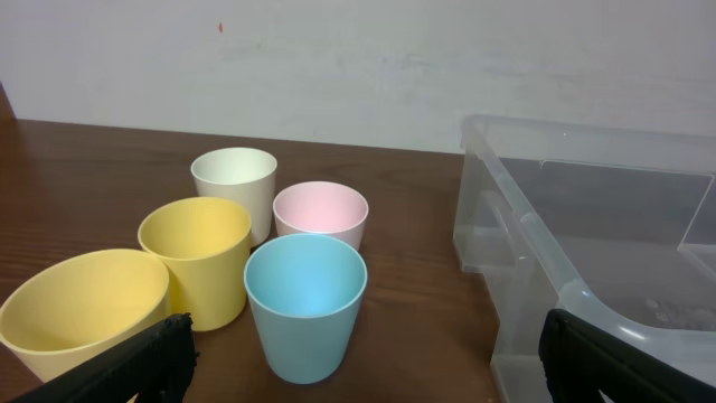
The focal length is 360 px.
The blue cup located at (307, 272) less wide than 10 cm?
=> Yes
how far between the pink cup located at (319, 207) and the yellow cup located at (195, 230)
A rough figure will do.
=> Approx. 12 cm
How far is it from the container located at (585, 233) over to the blue cup located at (307, 272)? A rough figure will do.
=> Approx. 33 cm
